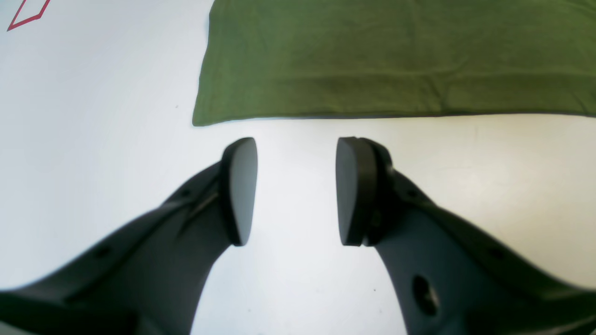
what depth is pixel (x=347, y=47) at
[meters] Just the number. Answer: 0.24
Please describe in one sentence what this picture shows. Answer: A pair of black gripper fingers extends over a white surface, with a piece of dark green fabric lying beyond them and part of a red outline visible in a corner.
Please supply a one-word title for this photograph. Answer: Cloth
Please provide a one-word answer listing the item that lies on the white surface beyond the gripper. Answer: Fabric
